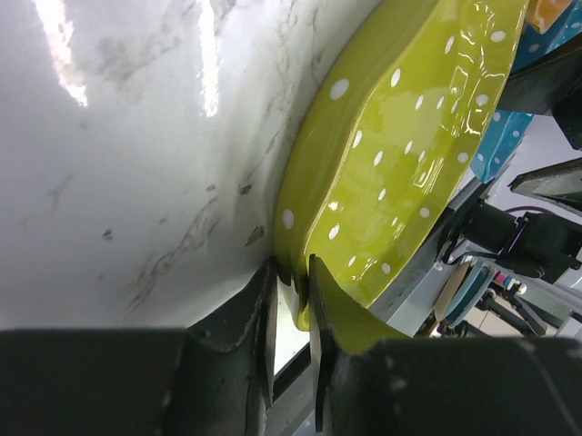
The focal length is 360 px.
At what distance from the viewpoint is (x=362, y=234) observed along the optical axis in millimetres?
202

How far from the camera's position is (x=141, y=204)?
88mm

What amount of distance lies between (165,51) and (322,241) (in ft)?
0.354

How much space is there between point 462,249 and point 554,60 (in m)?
0.337

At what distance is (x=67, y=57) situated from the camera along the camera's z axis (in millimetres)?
61

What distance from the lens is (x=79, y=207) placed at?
76 mm

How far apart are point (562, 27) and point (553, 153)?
0.527 metres

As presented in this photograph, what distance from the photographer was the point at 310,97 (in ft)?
0.391

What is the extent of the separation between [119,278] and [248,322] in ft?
0.129

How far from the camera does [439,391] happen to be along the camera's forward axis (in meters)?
0.030

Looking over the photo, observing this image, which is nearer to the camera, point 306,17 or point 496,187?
point 306,17

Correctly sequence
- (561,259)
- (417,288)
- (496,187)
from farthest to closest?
1. (496,187)
2. (417,288)
3. (561,259)

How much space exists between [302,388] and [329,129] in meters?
0.252

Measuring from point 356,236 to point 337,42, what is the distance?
0.107 metres

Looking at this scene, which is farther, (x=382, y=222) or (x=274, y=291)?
(x=382, y=222)

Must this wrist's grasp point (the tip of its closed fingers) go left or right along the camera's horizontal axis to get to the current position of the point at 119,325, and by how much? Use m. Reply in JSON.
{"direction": "left", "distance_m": 0.050}

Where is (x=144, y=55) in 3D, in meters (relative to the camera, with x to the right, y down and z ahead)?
(-0.030, -0.033, 0.071)

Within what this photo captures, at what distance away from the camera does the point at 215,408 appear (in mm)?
48

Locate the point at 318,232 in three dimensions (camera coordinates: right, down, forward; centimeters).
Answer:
(1.0, 0.6, 15.6)

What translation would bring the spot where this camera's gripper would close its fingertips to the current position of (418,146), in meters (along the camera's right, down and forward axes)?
(0.071, -0.060, 0.052)

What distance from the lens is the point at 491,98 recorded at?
0.212 meters

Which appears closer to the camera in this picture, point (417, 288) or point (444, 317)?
point (417, 288)

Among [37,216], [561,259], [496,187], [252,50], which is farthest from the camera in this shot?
[496,187]

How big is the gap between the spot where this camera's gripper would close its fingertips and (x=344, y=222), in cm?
3.8

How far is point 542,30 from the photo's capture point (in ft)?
0.734

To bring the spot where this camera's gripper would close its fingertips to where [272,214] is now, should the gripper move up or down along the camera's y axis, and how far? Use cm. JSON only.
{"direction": "up", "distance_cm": 2.0}

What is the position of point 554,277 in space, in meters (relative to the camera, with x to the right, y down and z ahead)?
(0.342, 0.077, 0.467)
